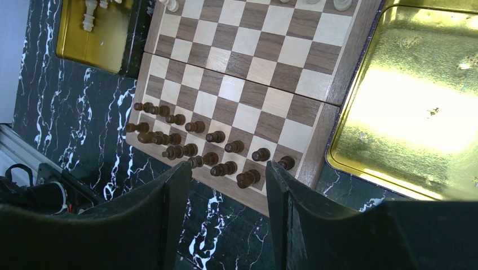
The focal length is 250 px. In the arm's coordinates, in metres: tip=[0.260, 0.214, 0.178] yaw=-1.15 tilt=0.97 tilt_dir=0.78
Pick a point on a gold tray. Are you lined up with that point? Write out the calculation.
Gold tray: pixel (403, 144)
Spot straight below the gripper: (288, 154)
Gap right in the image ~ 0.112 m
Gap up in the image ~ 0.009 m
Image right, in the arm's axes = (cos(yaw), sin(yaw)) = (cos(-1.15), sin(-1.15)) = (0.408, -0.913)
Image up, in the arm's axes = (-sin(yaw), cos(yaw)) = (0.913, 0.408)
Move = gap right * image right + gap up * image up = 0.112 * (0.408, -0.913) + 0.009 * (0.913, 0.408) = (0.054, -0.099) m
New position = tip + move = (0.260, 0.214) + (0.054, -0.099) = (0.314, 0.115) m
Distance to move = sqrt(0.054**2 + (-0.099)**2) = 0.113 m
Lined up (within 0.02 m)? 0.113 >= 0.02, so no
